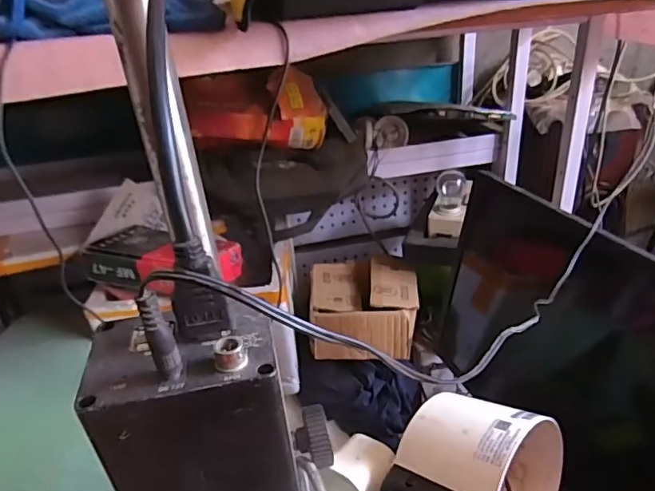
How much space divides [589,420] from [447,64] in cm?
94.8

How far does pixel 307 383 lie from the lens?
1009 mm

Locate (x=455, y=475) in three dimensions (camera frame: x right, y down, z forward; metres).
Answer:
(0.107, 0.192, 0.412)

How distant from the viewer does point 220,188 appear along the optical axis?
3.265 ft

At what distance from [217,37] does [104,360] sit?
46.4cm

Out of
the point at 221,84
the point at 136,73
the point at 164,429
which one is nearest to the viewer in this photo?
the point at 164,429

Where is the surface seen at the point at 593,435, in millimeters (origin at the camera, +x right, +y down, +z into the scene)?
(604, 434, 1117)

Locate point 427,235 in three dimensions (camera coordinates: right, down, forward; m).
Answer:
(0.209, -0.013, 1.086)

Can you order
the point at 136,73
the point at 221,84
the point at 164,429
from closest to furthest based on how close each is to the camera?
the point at 164,429
the point at 136,73
the point at 221,84

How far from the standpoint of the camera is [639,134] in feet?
4.106

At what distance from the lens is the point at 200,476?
182mm

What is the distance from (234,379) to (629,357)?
3.887 feet

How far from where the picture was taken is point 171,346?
17.1cm

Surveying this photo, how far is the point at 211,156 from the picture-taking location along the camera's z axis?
1.091 metres

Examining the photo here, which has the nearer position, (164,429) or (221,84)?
(164,429)

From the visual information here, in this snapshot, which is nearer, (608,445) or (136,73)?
(136,73)

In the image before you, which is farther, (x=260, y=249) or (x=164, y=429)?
(x=260, y=249)

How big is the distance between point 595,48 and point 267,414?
967 mm

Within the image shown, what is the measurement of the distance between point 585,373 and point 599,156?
481mm

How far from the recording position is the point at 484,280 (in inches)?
42.83

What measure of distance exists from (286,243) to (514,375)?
615 mm

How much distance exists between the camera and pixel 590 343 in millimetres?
1148

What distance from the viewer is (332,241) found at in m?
1.514
